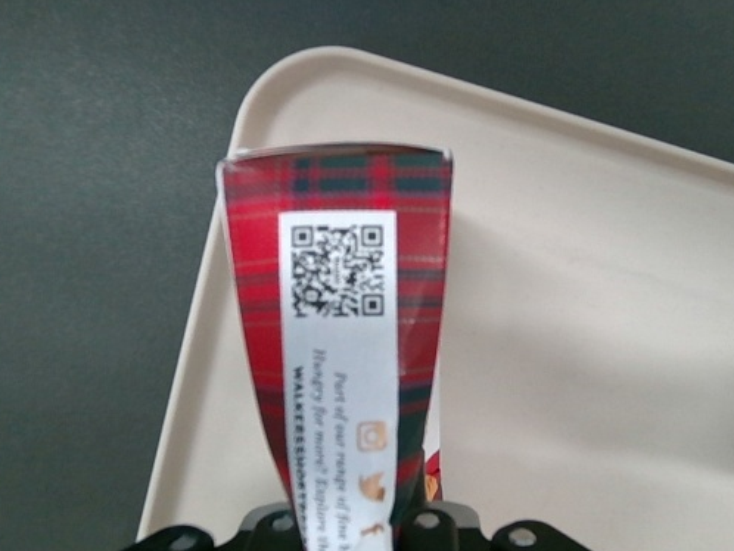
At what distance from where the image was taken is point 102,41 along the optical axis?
0.204m

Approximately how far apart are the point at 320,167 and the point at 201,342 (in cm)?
13.0

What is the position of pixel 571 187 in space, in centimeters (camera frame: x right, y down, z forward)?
(7.8, -3.3, 21.3)

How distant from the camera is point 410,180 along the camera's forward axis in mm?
95

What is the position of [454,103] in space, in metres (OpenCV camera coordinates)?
(0.032, -0.063, 0.208)

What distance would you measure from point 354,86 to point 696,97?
0.133m

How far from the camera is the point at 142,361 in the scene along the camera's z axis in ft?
0.694

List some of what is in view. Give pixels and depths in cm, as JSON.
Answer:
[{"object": "box", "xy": [336, 332], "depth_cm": 10.1}, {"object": "tray", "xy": [638, 367], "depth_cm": 21.9}]

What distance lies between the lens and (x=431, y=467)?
0.516 feet

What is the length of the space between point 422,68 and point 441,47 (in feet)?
0.034

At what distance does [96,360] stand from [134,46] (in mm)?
111

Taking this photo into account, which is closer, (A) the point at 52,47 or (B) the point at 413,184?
(B) the point at 413,184

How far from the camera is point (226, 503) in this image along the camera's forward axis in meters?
0.215

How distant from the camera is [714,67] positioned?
21.5 centimetres

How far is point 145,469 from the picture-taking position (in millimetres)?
214

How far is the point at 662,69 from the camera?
21.4cm

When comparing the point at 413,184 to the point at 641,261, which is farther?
the point at 641,261
